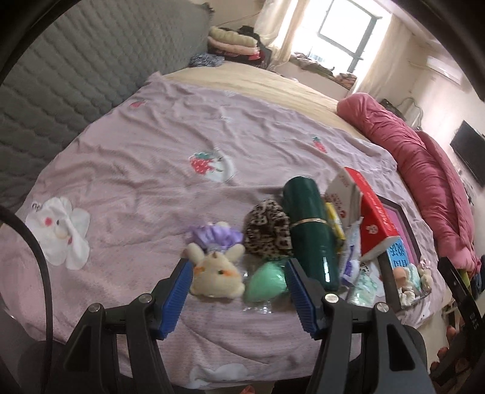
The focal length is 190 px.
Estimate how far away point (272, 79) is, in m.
1.120
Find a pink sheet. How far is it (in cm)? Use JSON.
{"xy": [136, 170], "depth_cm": 27.3}
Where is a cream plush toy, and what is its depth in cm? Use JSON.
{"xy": [217, 277], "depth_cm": 18.8}
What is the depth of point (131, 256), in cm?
19.3
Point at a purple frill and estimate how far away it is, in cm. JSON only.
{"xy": [214, 239], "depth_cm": 21.9}
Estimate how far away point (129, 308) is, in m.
0.062
